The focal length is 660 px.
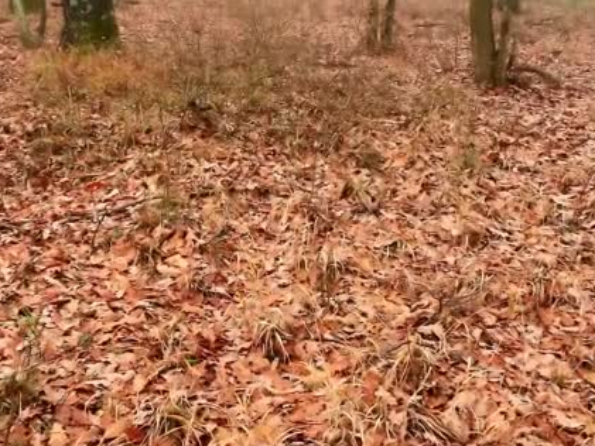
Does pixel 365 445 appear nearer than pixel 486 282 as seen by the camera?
Yes

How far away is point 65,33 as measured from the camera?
378 inches

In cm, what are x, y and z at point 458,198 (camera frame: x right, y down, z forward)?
(170, -26, 703)

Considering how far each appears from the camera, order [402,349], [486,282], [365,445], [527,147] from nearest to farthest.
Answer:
1. [365,445]
2. [402,349]
3. [486,282]
4. [527,147]

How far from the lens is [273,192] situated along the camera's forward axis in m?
7.06

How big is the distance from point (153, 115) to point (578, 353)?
17.9 ft

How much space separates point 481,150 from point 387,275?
2937mm

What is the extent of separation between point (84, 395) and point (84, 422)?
0.26m

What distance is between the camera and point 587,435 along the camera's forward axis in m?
4.29

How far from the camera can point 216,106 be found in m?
8.44

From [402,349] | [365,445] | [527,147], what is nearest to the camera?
[365,445]

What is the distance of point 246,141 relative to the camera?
7995 millimetres

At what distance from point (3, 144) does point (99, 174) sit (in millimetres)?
1372

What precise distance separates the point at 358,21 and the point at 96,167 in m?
9.00

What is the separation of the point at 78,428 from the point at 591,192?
18.9 feet

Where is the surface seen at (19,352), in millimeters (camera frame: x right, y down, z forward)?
(-2078, 965, 4838)

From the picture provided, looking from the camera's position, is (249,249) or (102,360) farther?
(249,249)

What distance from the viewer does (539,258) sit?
6.12 metres

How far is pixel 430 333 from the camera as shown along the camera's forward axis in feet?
16.9

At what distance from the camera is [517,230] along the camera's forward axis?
21.8 ft

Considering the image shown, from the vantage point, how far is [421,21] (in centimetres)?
1652

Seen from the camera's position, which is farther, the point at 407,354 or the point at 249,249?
the point at 249,249

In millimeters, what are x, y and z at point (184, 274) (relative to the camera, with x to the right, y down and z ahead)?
(-998, 455, 5767)
